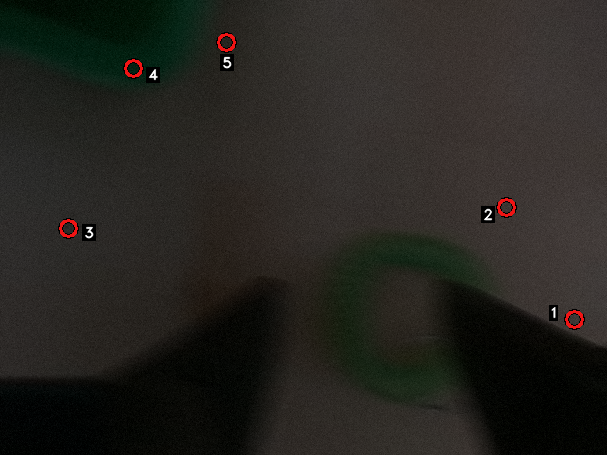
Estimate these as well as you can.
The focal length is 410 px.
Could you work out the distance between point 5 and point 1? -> 5.4 inches
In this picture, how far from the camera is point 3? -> 3.7 inches
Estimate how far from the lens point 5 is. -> 4.0 inches
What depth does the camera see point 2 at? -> 4.8 inches
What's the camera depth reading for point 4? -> 3.6 inches
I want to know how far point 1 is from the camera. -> 5.2 inches
